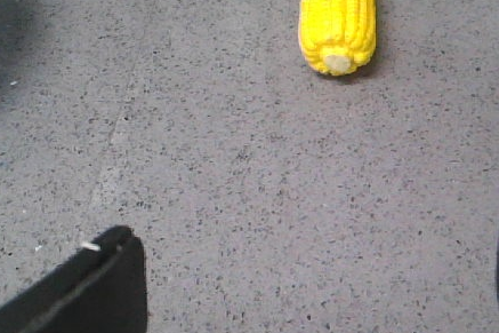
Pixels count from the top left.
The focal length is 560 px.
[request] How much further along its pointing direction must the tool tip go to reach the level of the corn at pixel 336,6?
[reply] Approx. 264 mm.
